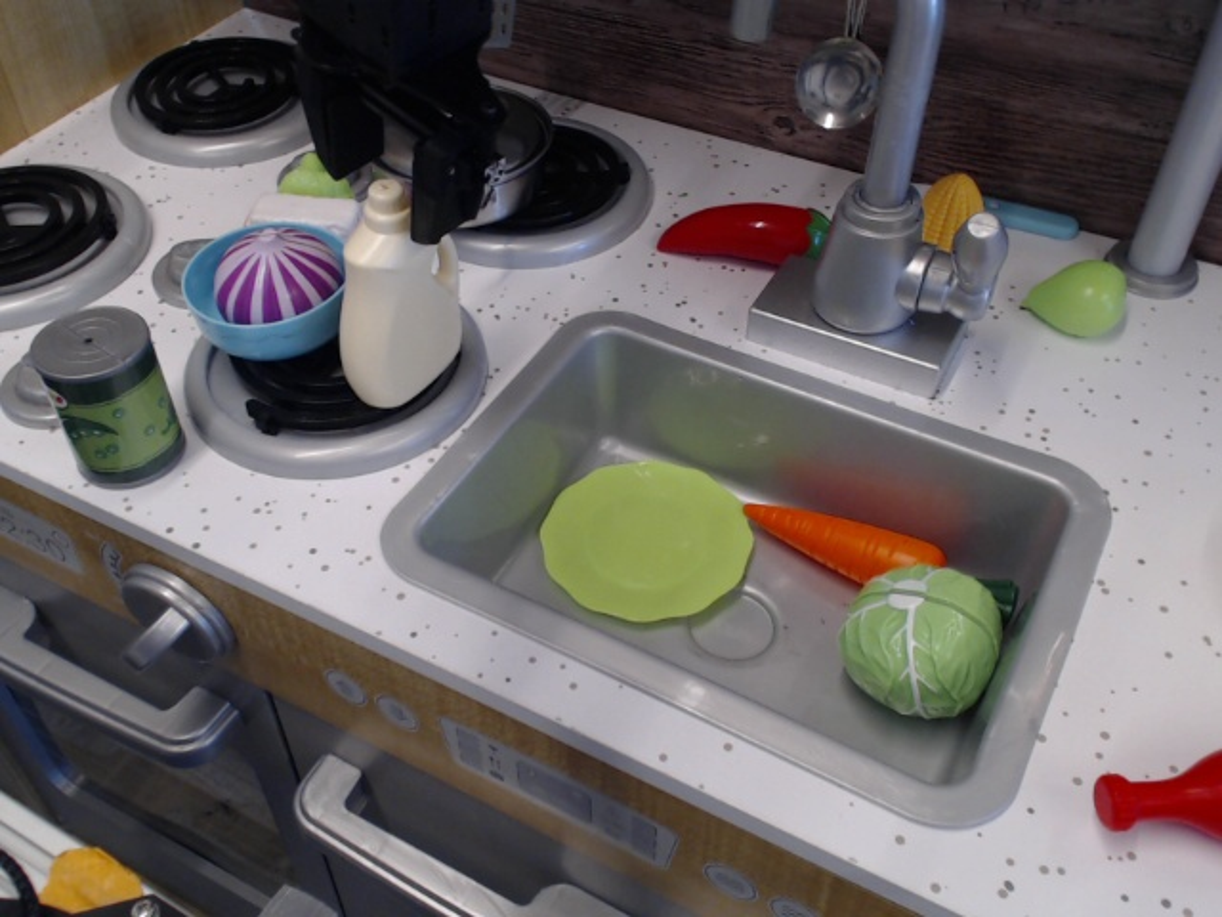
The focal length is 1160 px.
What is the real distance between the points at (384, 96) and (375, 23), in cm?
3.7
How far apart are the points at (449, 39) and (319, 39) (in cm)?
5.3
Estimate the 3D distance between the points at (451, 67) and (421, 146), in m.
0.028
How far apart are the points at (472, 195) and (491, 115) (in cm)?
5.5
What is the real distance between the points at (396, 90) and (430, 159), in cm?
3.5
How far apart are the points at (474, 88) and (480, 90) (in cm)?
0.2
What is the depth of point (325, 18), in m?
0.402
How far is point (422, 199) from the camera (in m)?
0.419
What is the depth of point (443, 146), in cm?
39.7
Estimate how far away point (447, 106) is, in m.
0.387
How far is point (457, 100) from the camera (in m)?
0.389
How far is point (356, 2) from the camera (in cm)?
37.8
